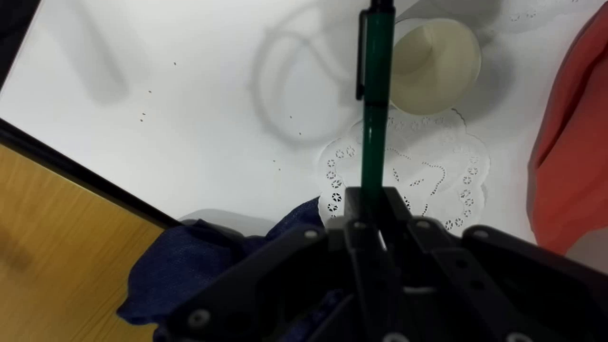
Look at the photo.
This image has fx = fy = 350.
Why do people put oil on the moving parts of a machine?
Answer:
Oil reduces friction, so the parts move smoothly and wear out more slowly.
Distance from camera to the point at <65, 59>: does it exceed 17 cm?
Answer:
yes
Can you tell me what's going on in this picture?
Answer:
A black gripper holds a green pen above a white tabletop with a pale cup, a lacy doily and some blue and red fabric on it.
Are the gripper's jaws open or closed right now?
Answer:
Closed around a pen
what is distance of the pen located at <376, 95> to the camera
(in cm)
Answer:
14.4 cm
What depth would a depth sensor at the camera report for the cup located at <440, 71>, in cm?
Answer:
31.0 cm
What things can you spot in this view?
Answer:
There is a green pen, a pale cup, a lacy white doily, a dark blue cloth, a red cloth, a white surface and part of a black gripper.
